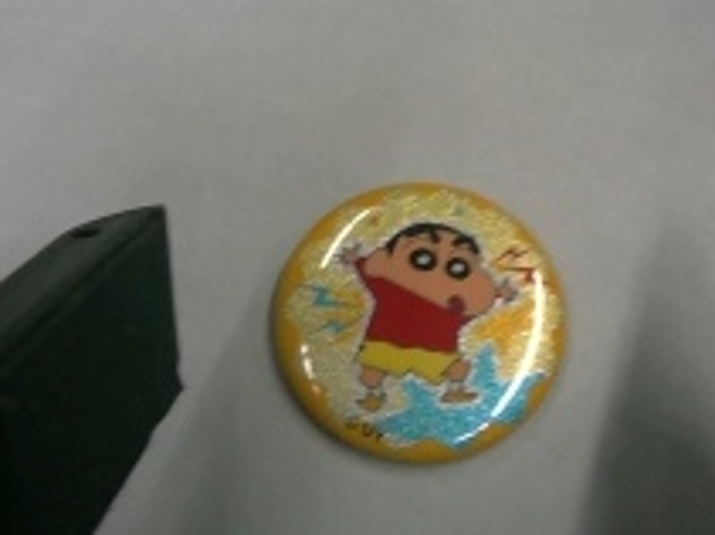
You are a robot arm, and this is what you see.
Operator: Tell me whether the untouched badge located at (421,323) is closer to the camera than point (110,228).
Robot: No
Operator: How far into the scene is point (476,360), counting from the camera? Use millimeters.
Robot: That's 109 mm.
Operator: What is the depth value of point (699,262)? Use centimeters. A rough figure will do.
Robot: The depth is 12 cm.
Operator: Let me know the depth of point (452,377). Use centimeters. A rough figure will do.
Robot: Point (452,377) sits about 11 cm away.
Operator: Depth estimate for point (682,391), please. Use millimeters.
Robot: Maybe 112 mm.
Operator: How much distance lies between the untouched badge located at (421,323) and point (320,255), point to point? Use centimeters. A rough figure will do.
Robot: roughly 2 cm
